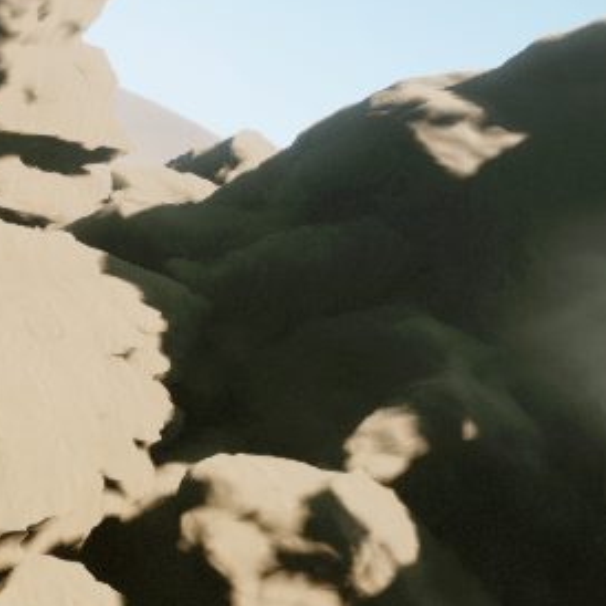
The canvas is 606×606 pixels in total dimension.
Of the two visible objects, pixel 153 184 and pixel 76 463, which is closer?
pixel 76 463

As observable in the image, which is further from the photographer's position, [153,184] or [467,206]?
[153,184]

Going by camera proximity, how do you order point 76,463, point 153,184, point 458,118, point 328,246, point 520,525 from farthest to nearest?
point 153,184
point 458,118
point 328,246
point 520,525
point 76,463

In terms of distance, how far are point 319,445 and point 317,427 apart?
3.22 ft

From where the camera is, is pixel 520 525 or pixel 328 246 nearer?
pixel 520 525

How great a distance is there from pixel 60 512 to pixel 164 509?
5.06 meters

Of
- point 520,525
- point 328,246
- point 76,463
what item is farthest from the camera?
point 328,246

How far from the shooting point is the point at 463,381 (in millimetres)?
35433

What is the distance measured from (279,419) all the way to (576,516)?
14.6 metres

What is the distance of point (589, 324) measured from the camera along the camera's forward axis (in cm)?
4140

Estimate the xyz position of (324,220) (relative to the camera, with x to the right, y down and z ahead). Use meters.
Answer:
(1.13, -5.66, 48.79)

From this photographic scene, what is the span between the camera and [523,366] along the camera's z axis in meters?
40.1

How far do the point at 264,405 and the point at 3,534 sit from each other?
16556mm

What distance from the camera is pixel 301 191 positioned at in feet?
168

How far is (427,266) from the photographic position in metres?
45.9

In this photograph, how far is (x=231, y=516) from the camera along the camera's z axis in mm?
26603

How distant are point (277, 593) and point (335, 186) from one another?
2926cm

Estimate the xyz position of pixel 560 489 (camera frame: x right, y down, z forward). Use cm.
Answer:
(1173, 872, 3497)

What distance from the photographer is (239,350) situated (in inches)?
1636

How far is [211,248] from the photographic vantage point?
169 ft

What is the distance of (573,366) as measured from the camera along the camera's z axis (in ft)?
135

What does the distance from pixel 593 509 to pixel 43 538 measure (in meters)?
26.1

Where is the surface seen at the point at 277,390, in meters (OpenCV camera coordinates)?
(-1.61, 4.75, 38.67)
